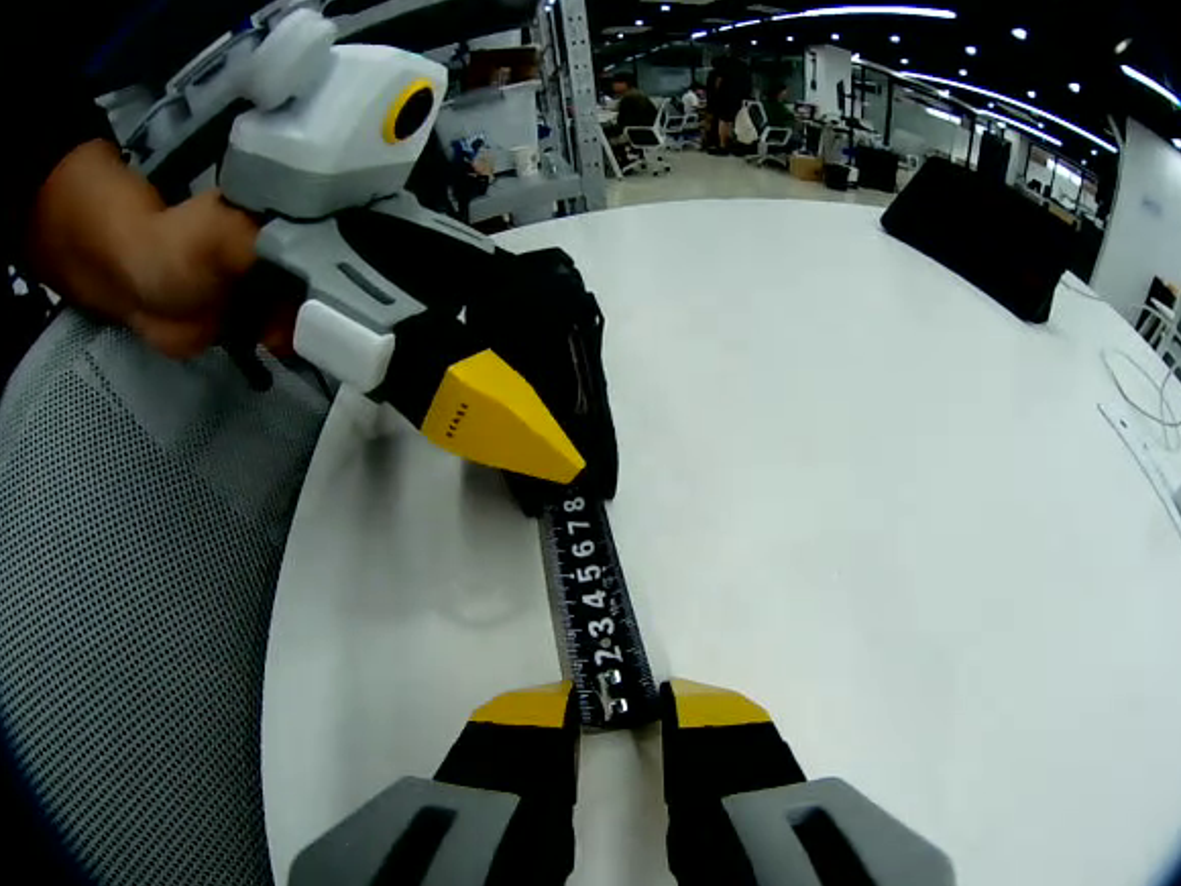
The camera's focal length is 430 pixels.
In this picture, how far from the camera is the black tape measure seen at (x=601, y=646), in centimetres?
12.2 cm
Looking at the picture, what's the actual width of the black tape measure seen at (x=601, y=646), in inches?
1.0 in
